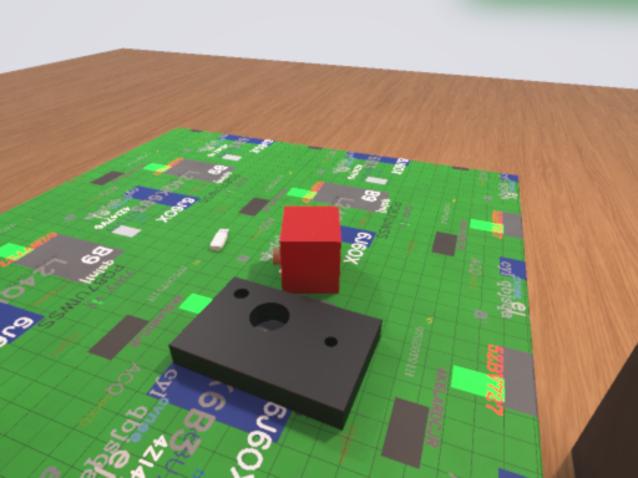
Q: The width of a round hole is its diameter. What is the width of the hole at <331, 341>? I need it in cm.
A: 1
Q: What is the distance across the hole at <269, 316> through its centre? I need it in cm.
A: 4
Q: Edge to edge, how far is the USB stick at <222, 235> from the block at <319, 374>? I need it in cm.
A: 8
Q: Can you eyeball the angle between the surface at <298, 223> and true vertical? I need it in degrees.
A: 90
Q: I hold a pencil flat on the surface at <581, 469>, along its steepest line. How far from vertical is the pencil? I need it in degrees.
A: 0
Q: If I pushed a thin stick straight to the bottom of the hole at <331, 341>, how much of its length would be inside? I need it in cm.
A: 1
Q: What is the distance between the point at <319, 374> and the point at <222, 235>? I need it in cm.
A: 25
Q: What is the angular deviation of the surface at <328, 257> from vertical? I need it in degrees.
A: 0
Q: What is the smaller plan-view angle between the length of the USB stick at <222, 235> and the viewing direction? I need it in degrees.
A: 5
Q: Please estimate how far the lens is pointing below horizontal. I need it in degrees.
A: 33
